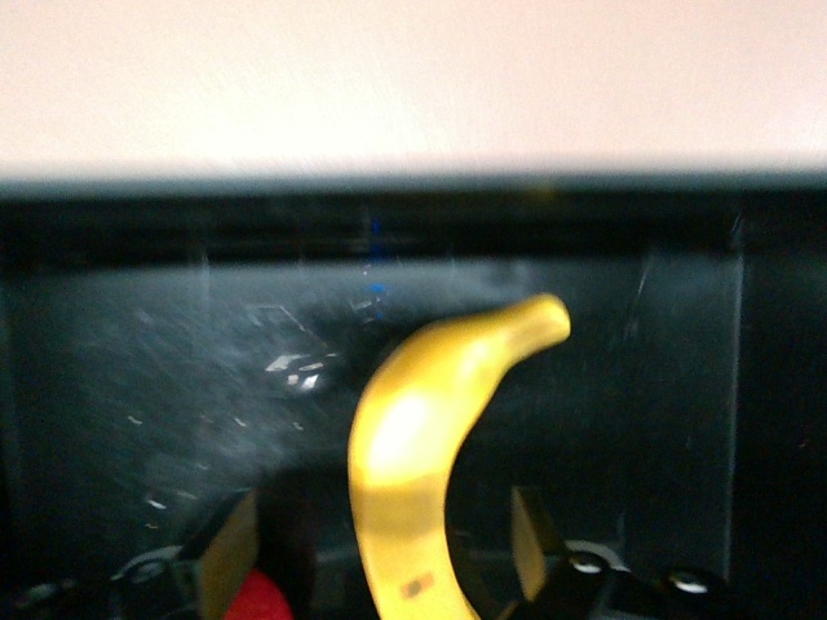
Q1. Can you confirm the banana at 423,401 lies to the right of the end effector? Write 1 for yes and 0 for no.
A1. 1

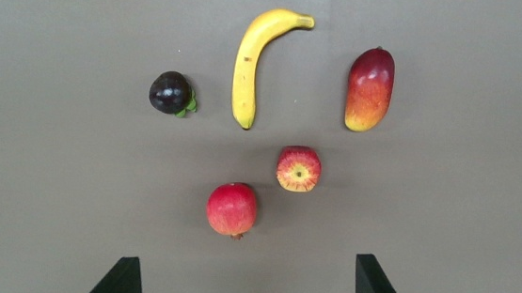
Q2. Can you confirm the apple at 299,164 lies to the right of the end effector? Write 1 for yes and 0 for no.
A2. 1

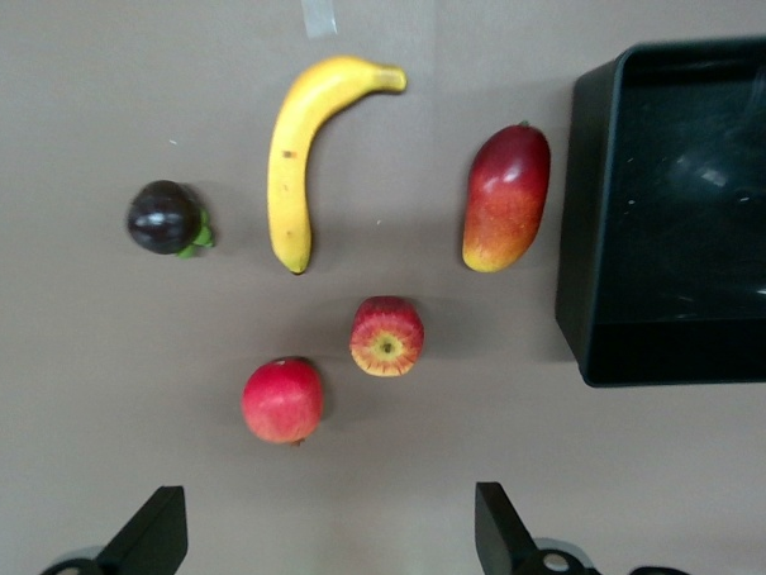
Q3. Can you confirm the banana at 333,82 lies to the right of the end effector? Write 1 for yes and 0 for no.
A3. 0

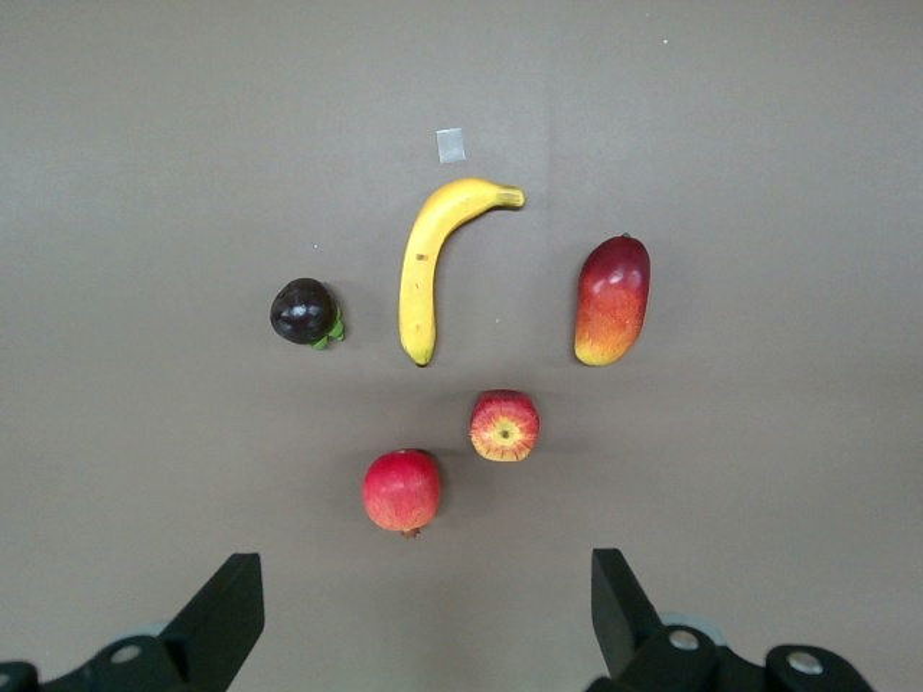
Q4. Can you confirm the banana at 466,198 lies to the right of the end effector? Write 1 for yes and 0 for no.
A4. 1

